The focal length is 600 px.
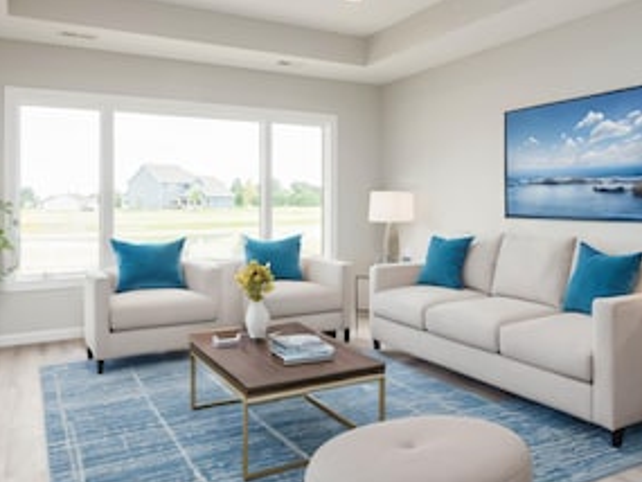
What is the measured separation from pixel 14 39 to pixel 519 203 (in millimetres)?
4308

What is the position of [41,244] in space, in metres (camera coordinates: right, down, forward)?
(-2.39, 0.03, 5.09)

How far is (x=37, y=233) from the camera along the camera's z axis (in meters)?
5.07

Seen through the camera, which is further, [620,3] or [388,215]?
[388,215]

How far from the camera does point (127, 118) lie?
5.39 m

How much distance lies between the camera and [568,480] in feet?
8.19

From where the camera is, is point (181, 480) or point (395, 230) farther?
point (395, 230)

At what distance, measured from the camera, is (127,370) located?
4.19 m

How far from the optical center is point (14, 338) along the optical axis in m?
4.91

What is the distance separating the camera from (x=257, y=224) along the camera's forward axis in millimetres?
6061

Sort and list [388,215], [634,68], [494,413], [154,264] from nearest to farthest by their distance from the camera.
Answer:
[494,413], [634,68], [154,264], [388,215]

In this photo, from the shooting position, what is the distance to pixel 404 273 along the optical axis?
4782mm

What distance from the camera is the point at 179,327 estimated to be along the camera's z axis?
441 cm

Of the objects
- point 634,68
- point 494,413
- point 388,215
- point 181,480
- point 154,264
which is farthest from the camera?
point 388,215

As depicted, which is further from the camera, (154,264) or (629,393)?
(154,264)

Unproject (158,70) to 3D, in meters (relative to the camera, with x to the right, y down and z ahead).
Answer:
(-1.47, -1.54, 5.39)

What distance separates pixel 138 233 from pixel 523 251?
3.35 m

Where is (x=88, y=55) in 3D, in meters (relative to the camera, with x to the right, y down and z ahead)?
(-1.99, -1.59, 5.11)

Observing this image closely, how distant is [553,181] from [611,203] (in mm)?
522

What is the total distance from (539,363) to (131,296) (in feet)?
9.39

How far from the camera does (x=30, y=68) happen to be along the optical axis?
4.92 m

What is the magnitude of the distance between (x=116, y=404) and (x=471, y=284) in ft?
8.84

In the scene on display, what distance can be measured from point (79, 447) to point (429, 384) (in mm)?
2095
